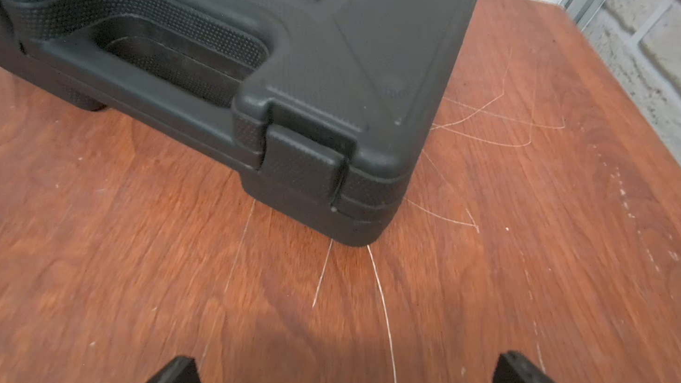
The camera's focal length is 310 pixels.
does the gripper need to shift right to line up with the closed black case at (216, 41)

no

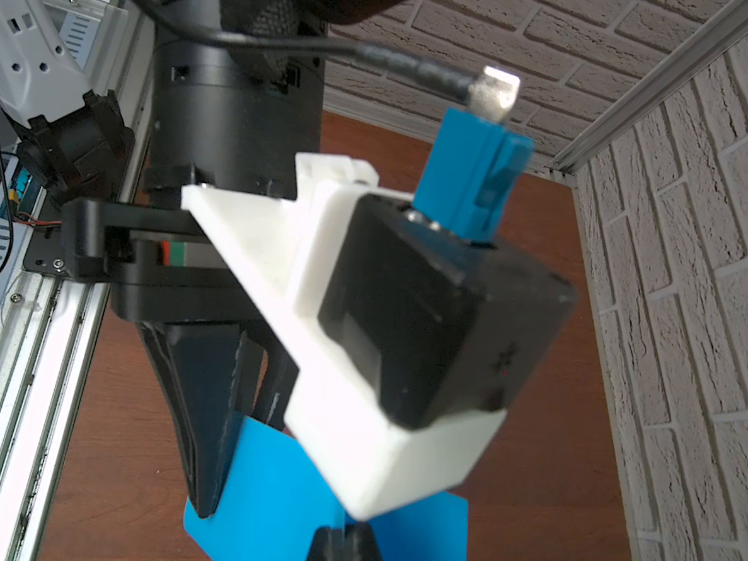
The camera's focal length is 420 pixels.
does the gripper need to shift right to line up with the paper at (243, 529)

no

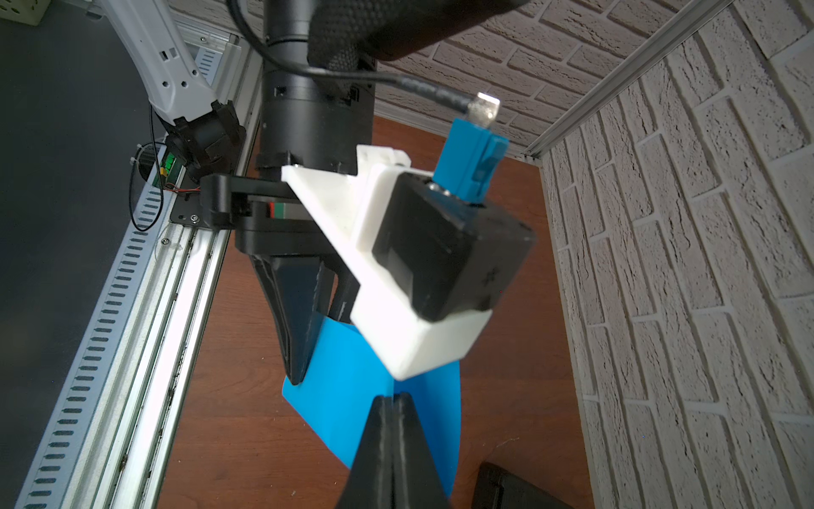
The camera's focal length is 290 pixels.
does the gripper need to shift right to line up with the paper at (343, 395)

no

